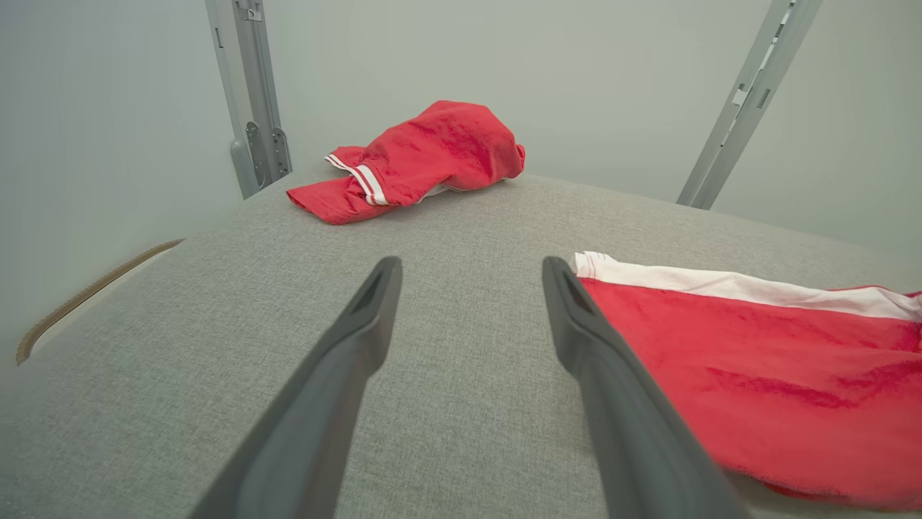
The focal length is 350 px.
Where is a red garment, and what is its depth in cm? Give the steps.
Position in the image: (452, 148)
Edge pixels: (288, 191), (510, 131)
Span in the image = √((510 − 288)² + (191 − 131)²) = 230 px
True span ≈ 24.0 cm
Distance = focal length × true span / span in the image = 350 × 24.0 / 230 = 36.5 cm
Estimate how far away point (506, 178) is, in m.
0.449
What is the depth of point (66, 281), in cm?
45.5
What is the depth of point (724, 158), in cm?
70.0
